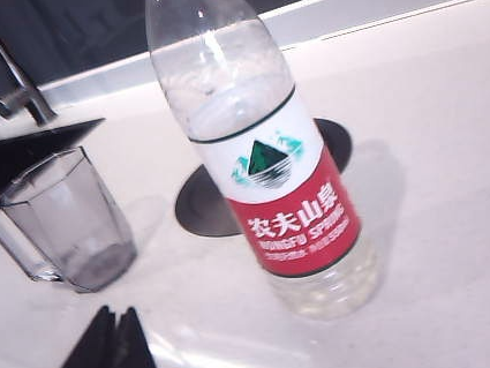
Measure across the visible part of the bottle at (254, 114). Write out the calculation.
Physical size ≈ 5.7 cm
Edge pixels: (193, 144), (297, 94)
Size in the image = √((297 - 193)² + (144 - 94)²) = 115 px
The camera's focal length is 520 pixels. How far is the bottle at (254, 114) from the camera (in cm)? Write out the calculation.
Depth = focal length × physical size / size in the image = 520 × 5.7 / 115 = 25.8 cm
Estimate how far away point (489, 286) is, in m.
0.266
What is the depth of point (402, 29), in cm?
59.3
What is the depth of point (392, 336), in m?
0.268
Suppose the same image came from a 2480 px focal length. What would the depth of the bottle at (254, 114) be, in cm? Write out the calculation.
Depth = focal length × physical size / size in the image = 2480 × 5.7 / 115 = 122.9 cm
